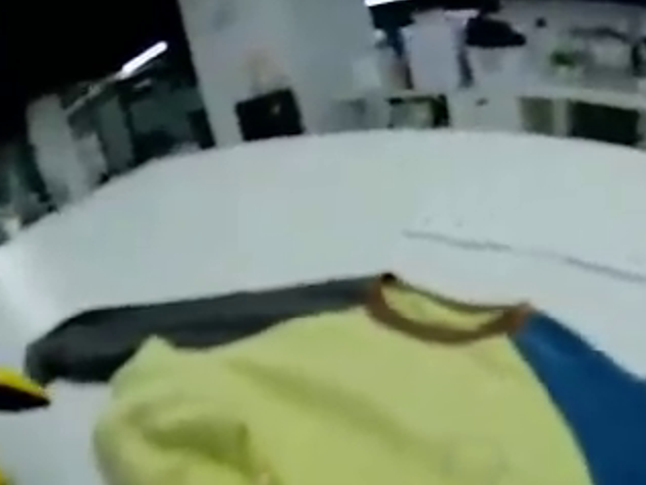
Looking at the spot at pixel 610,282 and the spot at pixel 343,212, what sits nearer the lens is the spot at pixel 610,282.
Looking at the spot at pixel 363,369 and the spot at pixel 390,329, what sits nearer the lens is the spot at pixel 363,369.
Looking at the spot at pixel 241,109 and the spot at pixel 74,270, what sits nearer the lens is the spot at pixel 74,270.
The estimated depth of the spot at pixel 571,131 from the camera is 2767 mm.
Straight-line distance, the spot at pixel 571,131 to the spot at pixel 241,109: 2354 mm.
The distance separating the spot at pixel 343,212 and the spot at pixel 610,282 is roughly 342 mm.
